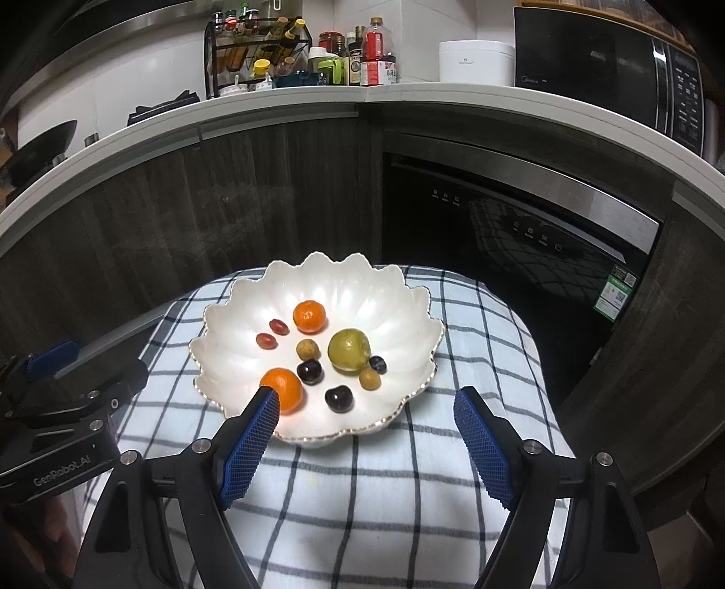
Operator: For my depth test, please say which of the point at (227, 156) and the point at (448, 406) is the farther object.
Robot: the point at (227, 156)
Operator: For my depth test, please say which of the point at (349, 181) and the point at (189, 177) is the farther object.
Robot: the point at (349, 181)
Operator: For my depth test, please say which of the point at (462, 259) and the point at (535, 111) is the farther object.
Robot: the point at (462, 259)
Operator: What is the distance between the camera and the point at (359, 436), in centimetres?
Robot: approximately 26.4cm
Operator: dist the point at (189, 177) to the point at (448, 406), in centimetres?
Robot: approximately 57.1cm
Operator: Give an estimate of the distance between the point at (535, 111) and the point at (349, 181). Use centimetres.
Robot: approximately 46.8cm
